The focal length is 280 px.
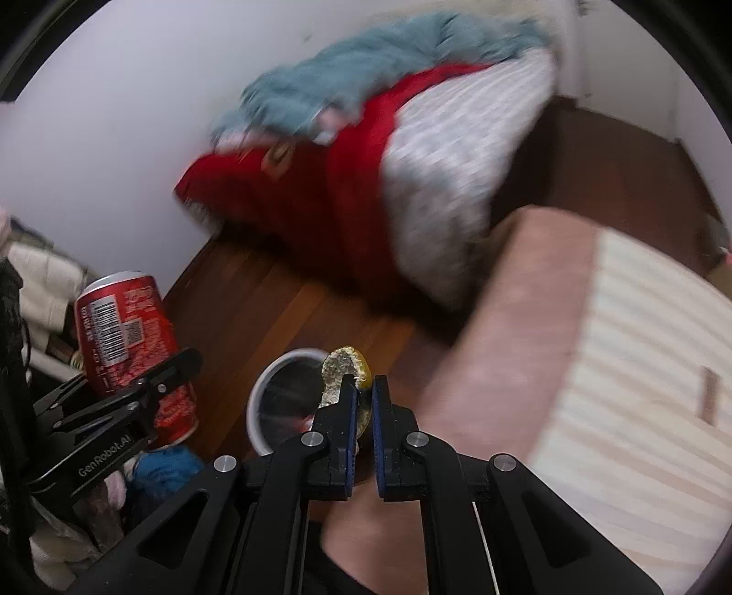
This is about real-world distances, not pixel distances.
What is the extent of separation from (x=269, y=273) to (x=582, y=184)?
4.825ft

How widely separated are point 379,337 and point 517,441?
624mm

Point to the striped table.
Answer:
(641,366)

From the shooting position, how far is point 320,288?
1.03 meters

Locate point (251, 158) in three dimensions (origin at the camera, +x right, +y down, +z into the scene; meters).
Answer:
(-0.362, -0.495, 0.764)

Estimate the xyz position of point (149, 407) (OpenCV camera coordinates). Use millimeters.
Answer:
(-121, 54, 119)

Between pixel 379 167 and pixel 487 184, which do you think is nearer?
pixel 487 184

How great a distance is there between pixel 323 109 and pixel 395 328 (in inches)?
24.64

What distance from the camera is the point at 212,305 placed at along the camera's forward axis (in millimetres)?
1224

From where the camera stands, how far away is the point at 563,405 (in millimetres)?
226

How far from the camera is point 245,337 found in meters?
1.03

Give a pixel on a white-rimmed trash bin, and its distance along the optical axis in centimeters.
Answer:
(279, 403), 61.4 centimeters

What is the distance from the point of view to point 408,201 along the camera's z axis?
502 millimetres

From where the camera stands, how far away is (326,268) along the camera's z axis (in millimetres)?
907

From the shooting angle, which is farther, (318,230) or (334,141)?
(318,230)

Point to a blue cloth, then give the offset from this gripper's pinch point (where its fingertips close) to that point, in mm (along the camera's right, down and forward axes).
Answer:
(160,467), offset (-601, 422, 448)

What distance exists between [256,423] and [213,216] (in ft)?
4.26

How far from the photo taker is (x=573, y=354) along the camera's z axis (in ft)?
0.81

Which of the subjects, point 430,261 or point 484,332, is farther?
point 430,261

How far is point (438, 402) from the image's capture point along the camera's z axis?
28.2cm
